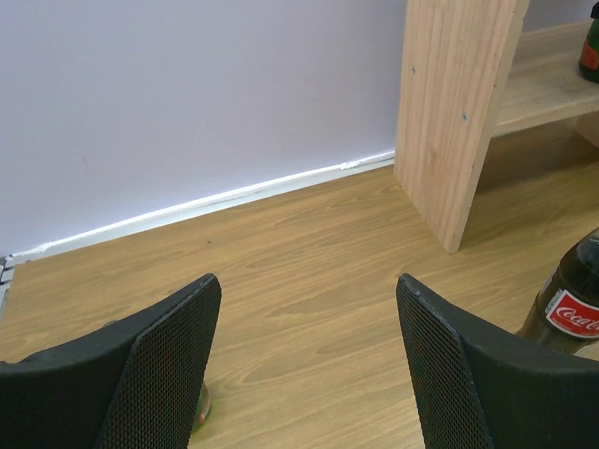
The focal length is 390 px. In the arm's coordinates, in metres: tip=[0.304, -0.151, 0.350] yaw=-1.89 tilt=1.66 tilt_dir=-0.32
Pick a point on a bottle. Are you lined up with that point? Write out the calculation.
Bottle: at (592, 287)
Where the gripper would land if lowered straight down: below the image
Offset right in the image ≈ 0.216 m
Offset up in the image ≈ 0.099 m
Image right, in the arm's axes = (cos(yaw), sin(yaw)) = (cos(-1.89), sin(-1.89)) = (-0.314, -0.949)
Image up, in the arm's axes = (-sin(yaw), cos(yaw)) = (0.949, -0.314)
Move = offset right × image right + offset up × image up = 0.216 × (-0.314, -0.949) + 0.099 × (0.949, -0.314) = (0.026, -0.236) m
Goal = tip + move = (0.304, -0.151) + (0.026, -0.236) = (0.330, -0.387) m
Distance to move = √(0.026² + (-0.236)²) = 0.237 m
Lined up (within 0.02 m)? 0.237 ≥ 0.02, so no
